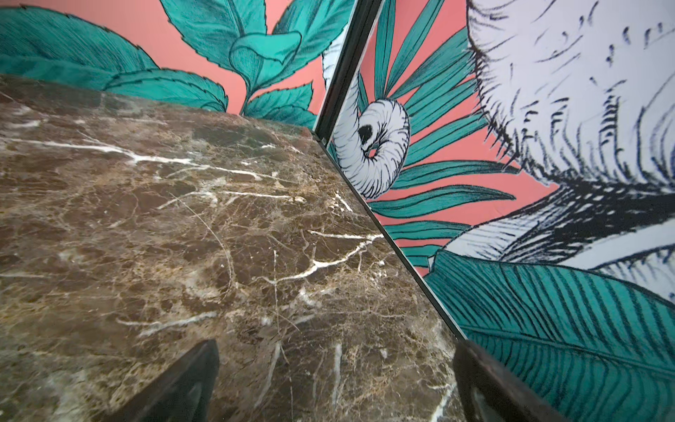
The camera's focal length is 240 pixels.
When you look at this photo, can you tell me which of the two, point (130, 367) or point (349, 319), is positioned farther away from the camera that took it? Point (349, 319).
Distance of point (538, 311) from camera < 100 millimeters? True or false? False.
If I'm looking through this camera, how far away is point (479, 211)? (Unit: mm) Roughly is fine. Around 311 millimeters.
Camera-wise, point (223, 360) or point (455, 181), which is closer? Point (223, 360).
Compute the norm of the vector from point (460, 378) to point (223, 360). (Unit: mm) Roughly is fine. Around 155 millimeters.
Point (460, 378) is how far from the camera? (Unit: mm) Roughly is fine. Around 90 millimeters.
